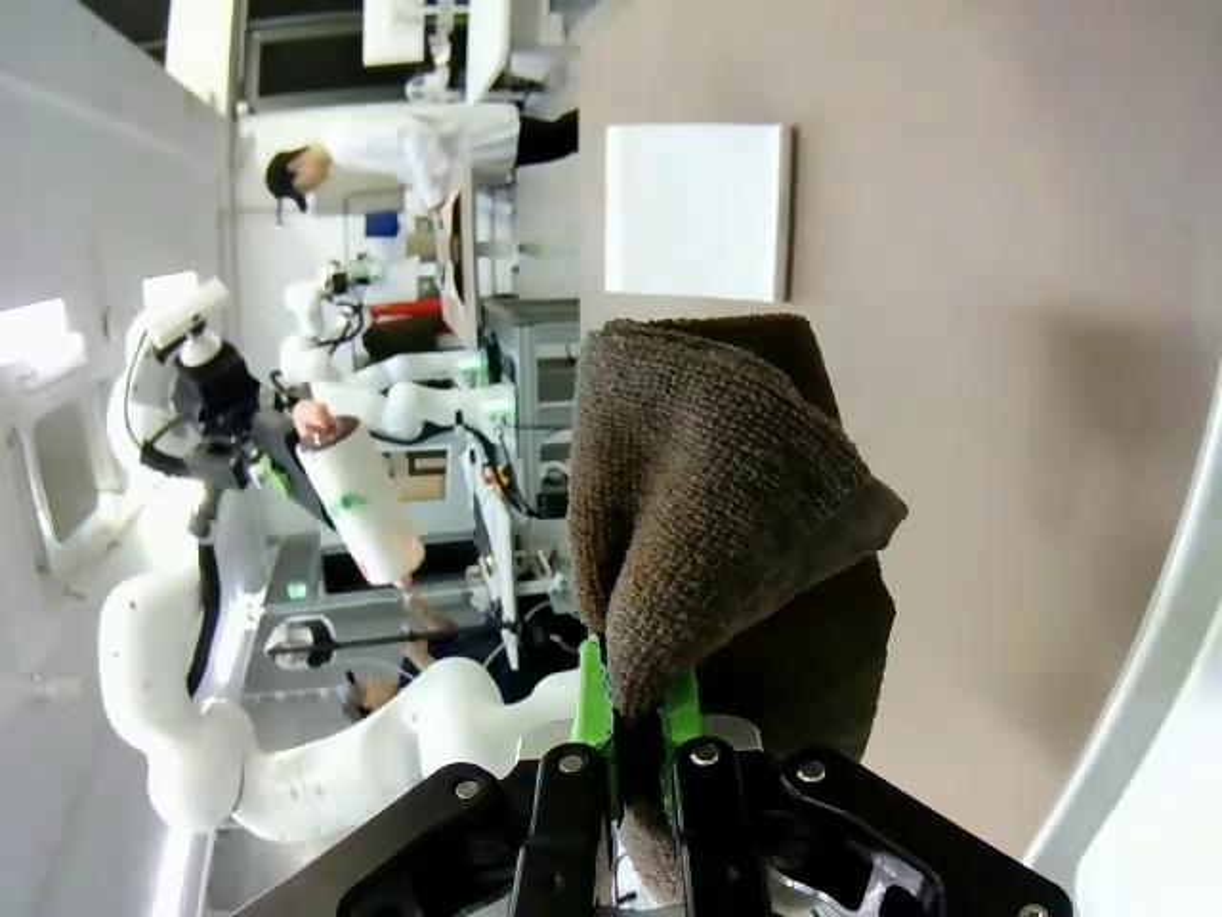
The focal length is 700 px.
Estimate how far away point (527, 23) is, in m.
1.335
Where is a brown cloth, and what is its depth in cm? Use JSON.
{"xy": [732, 520], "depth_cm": 12.8}
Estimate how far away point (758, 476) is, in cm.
12.9
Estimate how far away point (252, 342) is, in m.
5.423
